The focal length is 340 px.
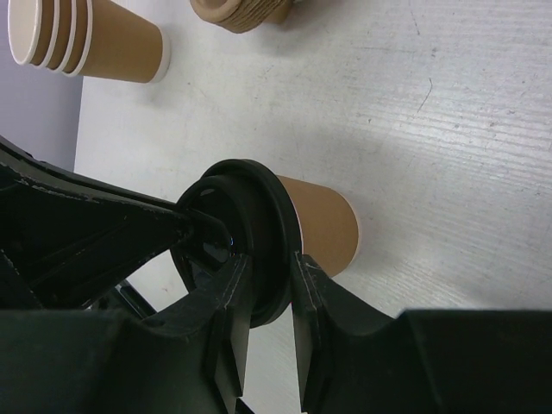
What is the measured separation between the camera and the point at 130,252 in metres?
0.165

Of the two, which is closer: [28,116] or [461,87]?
[461,87]

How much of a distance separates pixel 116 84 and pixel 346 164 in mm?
378

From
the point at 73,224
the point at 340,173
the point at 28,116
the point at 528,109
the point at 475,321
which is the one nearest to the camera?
the point at 475,321

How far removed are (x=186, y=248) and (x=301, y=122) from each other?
137 millimetres

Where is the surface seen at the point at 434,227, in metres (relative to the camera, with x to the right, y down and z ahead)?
(0.095, 0.013, 0.201)

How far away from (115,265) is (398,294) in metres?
0.167

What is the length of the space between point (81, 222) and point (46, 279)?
2.7 cm

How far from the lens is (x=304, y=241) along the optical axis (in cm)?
16.7

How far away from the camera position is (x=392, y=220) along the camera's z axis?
21.8 cm

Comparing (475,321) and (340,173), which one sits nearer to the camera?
(475,321)

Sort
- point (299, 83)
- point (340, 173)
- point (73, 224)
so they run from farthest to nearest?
point (299, 83), point (340, 173), point (73, 224)

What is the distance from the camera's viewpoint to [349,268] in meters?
0.239

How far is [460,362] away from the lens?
0.097 ft

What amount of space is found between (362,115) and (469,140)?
6.9 cm

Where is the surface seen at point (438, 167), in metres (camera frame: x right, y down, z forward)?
(0.097, -0.023, 0.199)

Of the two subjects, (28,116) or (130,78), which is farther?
(28,116)

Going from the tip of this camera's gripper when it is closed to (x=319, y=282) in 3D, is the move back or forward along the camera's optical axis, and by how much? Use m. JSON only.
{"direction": "back", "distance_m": 0.043}

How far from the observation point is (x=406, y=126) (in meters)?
0.211

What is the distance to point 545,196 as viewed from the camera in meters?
0.167

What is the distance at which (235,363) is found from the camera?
94mm

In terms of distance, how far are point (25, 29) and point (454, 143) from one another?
359 millimetres

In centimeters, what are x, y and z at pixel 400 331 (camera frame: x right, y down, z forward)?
(1.4, 1.4, 3.7)

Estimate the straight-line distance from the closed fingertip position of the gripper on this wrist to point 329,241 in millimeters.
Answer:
58

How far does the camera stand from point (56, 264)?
0.146 meters

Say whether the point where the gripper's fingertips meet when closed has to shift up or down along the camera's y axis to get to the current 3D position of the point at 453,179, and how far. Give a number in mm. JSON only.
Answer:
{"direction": "up", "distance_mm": 34}

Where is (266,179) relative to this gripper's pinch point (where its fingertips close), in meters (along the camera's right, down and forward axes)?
(-0.001, -0.031, 0.010)
